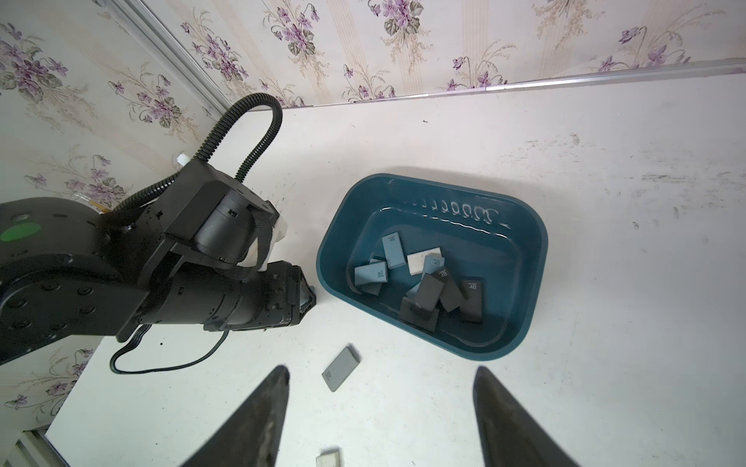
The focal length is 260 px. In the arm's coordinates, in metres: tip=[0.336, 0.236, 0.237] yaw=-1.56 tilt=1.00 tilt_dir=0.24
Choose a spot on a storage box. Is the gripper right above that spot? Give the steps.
Storage box: pixel (518, 243)
Spot straight below the gripper: (446, 385)
Error right in the picture ≈ 0.102 m
Error up in the picture ≈ 0.140 m
Picture right, in the arm's axes = (cos(yaw), sin(yaw)) = (cos(-1.56), sin(-1.56)) = (0.011, -1.000)
Picture up, in the arm's axes = (-sin(yaw), cos(yaw)) = (1.000, 0.011)
Move = error right * picture right + error up * picture up = 0.102 * (0.011, -1.000) + 0.140 * (1.000, 0.011) = (0.141, -0.100) m
Target = tip + move = (0.336, 0.236) + (0.141, -0.100) = (0.477, 0.136) m
Distance to move = sqrt(0.141^2 + (-0.100)^2) = 0.173 m
Lined up (within 0.02 m)? 0.173 >= 0.02, so no
